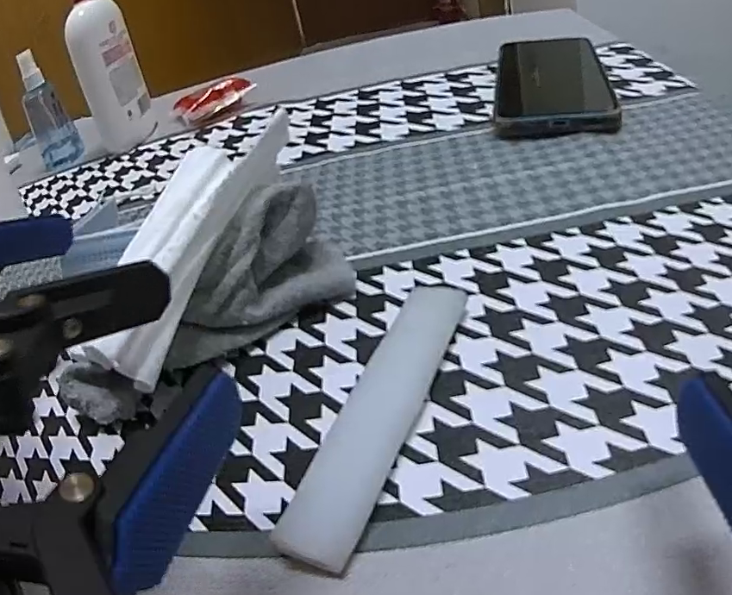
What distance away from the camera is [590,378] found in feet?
0.513

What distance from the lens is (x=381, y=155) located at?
30.7 centimetres

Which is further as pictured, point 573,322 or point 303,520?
point 573,322

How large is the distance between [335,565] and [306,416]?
0.192ft

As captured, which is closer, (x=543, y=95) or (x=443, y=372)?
(x=443, y=372)

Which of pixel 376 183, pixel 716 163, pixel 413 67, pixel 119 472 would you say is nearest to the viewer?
pixel 119 472

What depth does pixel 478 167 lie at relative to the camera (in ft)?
0.883

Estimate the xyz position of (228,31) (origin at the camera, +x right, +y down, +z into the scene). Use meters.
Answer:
(-0.682, -1.187, 2.165)

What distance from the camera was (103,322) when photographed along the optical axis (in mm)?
136

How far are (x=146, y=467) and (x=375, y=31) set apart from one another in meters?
4.003

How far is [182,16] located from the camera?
67.06 inches

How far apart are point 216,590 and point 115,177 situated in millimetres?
364

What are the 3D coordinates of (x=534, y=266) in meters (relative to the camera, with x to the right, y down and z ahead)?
(0.067, -0.012, 0.203)

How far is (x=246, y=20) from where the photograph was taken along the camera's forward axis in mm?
2428

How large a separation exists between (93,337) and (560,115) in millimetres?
258

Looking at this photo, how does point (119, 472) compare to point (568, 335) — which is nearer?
point (119, 472)

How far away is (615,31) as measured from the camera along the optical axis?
1132 mm

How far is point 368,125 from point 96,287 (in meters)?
0.252

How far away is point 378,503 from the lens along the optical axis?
0.145 m

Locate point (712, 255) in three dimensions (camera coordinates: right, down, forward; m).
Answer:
(0.136, -0.013, 0.177)

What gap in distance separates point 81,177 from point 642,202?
455 mm

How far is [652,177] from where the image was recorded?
0.225 m

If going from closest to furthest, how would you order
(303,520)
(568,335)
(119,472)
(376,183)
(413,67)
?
(119,472) < (303,520) < (568,335) < (376,183) < (413,67)
